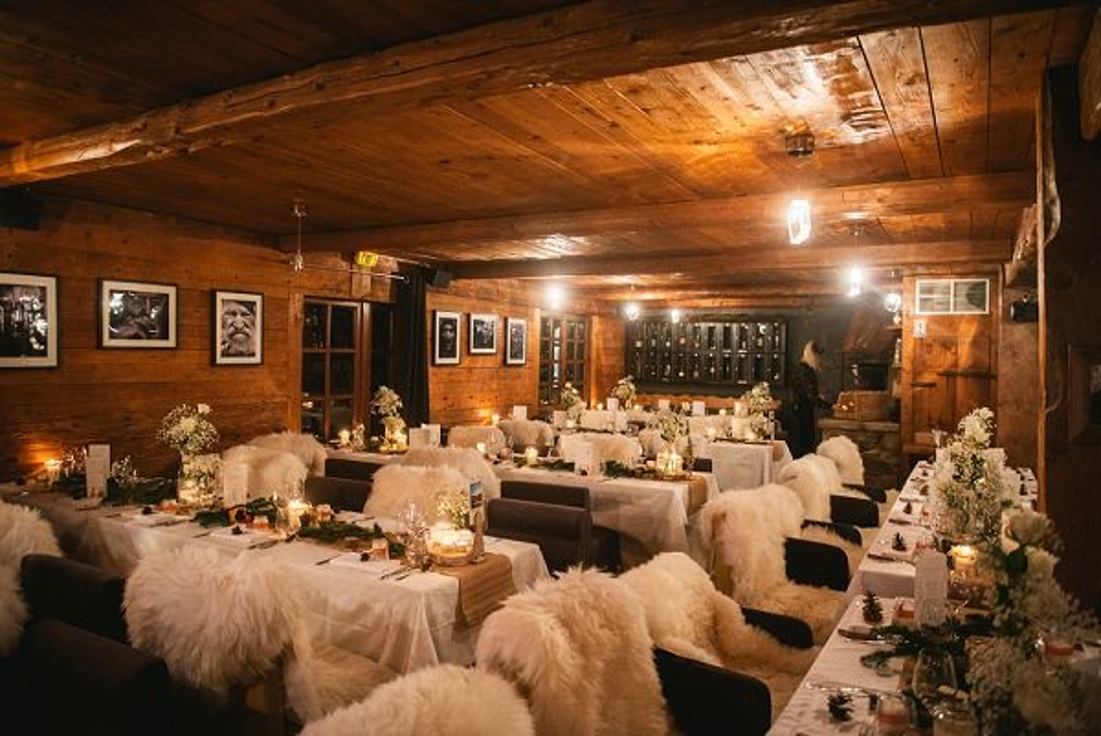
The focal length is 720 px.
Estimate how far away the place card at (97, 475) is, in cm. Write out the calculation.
Edges: (97, 443), (97, 499)
True size ~ 36.6 cm
Size in pixels = 499 - 443 = 56 px
Depth = focal length * true size / size in pixels = 720 * 36.6 / 56 = 470.6 cm
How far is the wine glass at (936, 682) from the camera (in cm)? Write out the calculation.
Edges: (930, 653), (930, 711)
True size ~ 15.8 cm
Size in pixels = 711 - 653 = 58 px
Depth = focal length * true size / size in pixels = 720 * 15.8 / 58 = 196.1 cm
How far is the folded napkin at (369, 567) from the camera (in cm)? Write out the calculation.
Edges: (331, 559), (396, 571)
True size ~ 30.8 cm
Size in pixels = sqrt((396 - 331)**2 + (571 - 559)**2) = 66 px
Depth = focal length * true size / size in pixels = 720 * 30.8 / 66 = 336.0 cm
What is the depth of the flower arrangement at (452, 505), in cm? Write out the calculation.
Edges: (455, 488), (456, 528)
True size ~ 20.2 cm
Size in pixels = sqrt((456 - 455)**2 + (528 - 488)**2) = 40 px
Depth = focal length * true size / size in pixels = 720 * 20.2 / 40 = 363.6 cm
